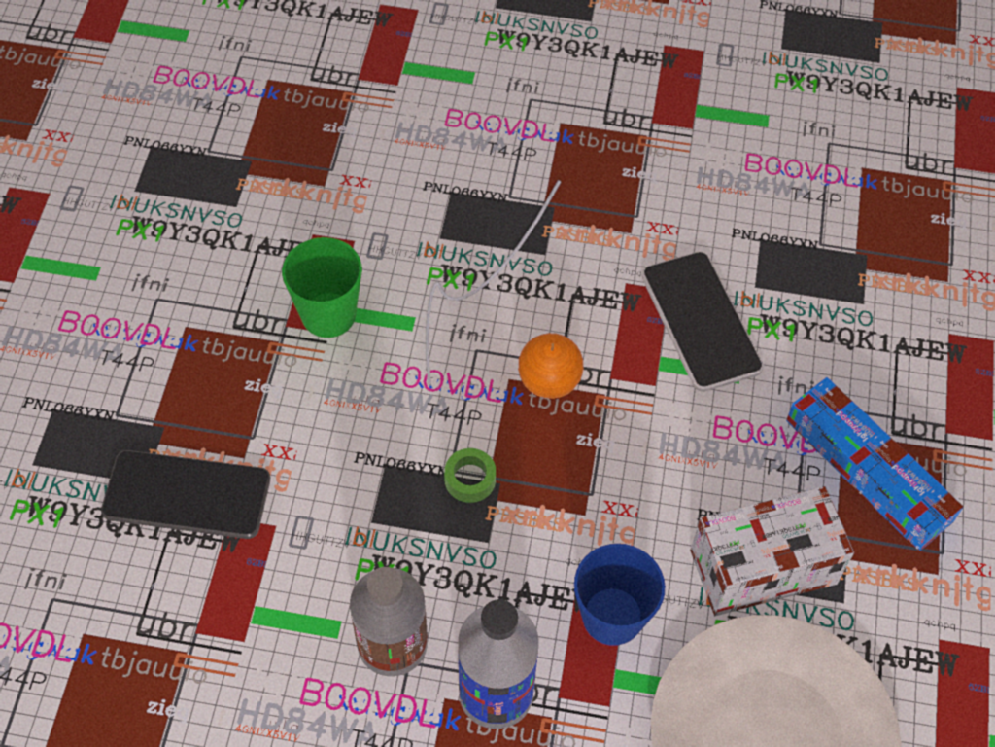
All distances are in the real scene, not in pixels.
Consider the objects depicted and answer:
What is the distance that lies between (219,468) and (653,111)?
644 mm

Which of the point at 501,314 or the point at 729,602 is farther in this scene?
the point at 501,314

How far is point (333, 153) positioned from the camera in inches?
66.42

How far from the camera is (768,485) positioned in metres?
1.487

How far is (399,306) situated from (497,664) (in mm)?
475

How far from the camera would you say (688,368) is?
5.068ft

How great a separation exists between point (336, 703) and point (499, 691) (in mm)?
181

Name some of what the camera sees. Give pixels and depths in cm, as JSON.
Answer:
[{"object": "bottle", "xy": [390, 621], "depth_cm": 129.2}]

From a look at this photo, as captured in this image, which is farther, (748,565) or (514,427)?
(514,427)

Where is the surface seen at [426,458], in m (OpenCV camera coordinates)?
(-0.071, 0.084, 1.497)

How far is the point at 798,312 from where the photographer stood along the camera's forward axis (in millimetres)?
1590

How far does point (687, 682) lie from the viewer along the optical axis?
1372 millimetres

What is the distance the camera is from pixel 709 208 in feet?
5.434

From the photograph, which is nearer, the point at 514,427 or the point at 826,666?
the point at 826,666

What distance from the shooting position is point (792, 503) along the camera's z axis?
4.575 feet

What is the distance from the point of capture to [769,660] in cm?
139.0

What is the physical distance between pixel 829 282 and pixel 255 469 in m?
0.633

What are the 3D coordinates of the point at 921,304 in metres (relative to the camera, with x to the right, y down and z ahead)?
(0.447, -0.072, 1.597)
